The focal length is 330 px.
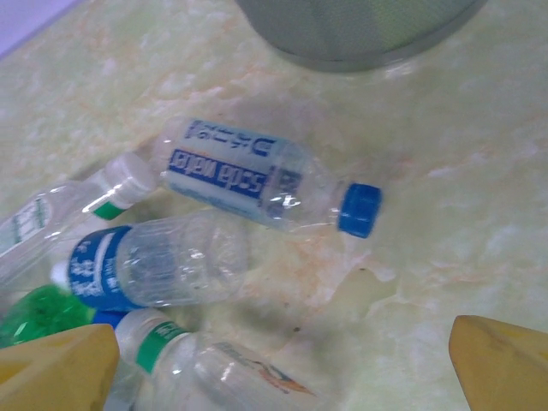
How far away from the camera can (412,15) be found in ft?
0.66

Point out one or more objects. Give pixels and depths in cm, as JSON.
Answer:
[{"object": "blue-capped bottle", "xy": [247, 175], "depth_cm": 20.7}]

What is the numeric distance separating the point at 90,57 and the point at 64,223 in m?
0.22

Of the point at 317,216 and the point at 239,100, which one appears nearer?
the point at 317,216

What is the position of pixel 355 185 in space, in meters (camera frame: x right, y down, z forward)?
(0.048, -0.013, 0.201)

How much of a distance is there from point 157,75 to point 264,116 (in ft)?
0.44

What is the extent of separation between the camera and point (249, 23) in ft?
1.00

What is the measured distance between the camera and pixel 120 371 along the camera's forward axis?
265 mm

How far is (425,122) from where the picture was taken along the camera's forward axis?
23.1 centimetres

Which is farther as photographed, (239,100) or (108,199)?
(239,100)

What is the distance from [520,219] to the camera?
0.20 metres

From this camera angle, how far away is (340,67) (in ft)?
0.83

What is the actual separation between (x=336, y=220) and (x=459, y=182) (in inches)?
3.42

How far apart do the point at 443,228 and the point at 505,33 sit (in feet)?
0.46

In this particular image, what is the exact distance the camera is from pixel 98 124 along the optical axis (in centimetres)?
35.2

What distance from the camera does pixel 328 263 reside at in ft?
0.77

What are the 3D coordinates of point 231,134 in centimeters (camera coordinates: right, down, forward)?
(-2.9, -4.7, 21.9)

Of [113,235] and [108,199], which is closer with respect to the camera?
[113,235]
